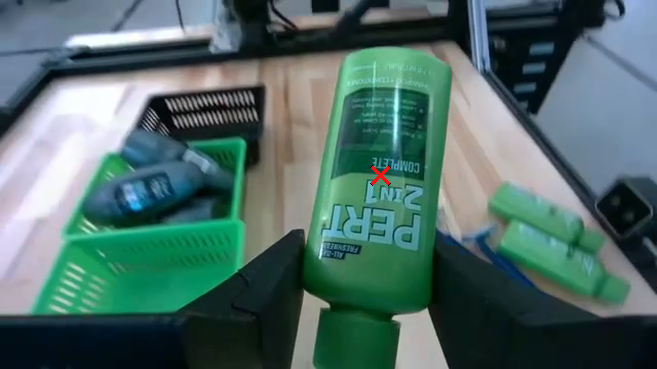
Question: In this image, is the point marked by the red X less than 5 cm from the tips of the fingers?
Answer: Yep.

